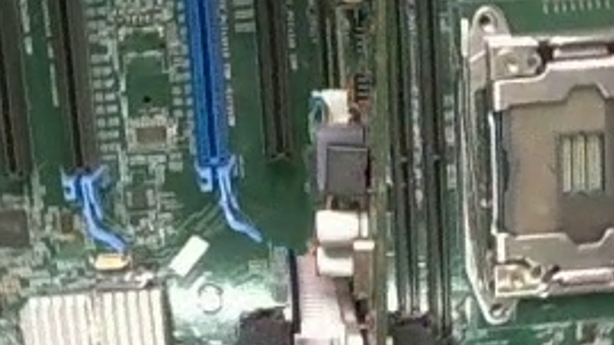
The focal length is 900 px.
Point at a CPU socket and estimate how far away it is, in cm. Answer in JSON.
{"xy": [576, 124], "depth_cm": 28.1}
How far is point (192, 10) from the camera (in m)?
0.265
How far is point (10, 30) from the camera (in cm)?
27.2
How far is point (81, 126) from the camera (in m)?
0.272
